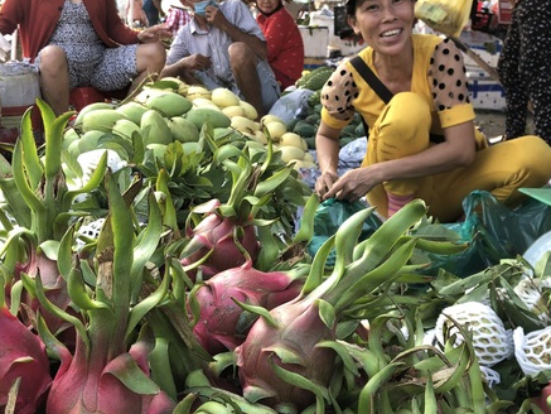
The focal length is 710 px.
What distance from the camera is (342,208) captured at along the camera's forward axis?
219cm

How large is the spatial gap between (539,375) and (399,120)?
1214mm

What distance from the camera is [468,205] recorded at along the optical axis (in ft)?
6.96

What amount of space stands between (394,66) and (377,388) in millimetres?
1831

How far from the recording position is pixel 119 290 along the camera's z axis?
2.28 feet

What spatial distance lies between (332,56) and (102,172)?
939 cm

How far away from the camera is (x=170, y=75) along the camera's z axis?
15.5ft

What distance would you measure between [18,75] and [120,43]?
93 cm

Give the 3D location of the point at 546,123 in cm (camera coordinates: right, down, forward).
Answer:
(144, -44, 370)

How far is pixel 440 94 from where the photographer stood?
94.7 inches

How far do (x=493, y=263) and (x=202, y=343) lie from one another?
1.33 metres

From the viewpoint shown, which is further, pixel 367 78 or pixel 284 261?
pixel 367 78

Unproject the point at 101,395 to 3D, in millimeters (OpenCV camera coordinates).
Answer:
(-163, 176, 677)

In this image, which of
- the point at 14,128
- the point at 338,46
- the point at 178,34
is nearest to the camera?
the point at 14,128

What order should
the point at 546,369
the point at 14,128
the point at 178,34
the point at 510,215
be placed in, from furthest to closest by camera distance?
the point at 178,34
the point at 14,128
the point at 510,215
the point at 546,369

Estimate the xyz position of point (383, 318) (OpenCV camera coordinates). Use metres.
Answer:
(0.13, 0.14, 0.88)

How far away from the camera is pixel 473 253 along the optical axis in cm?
199

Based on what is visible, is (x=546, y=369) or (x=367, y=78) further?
(x=367, y=78)

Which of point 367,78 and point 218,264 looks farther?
point 367,78

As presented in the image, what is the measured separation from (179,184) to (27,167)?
0.67 metres

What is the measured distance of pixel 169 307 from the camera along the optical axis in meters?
0.77

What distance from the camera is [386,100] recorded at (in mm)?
2508

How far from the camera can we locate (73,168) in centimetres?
121
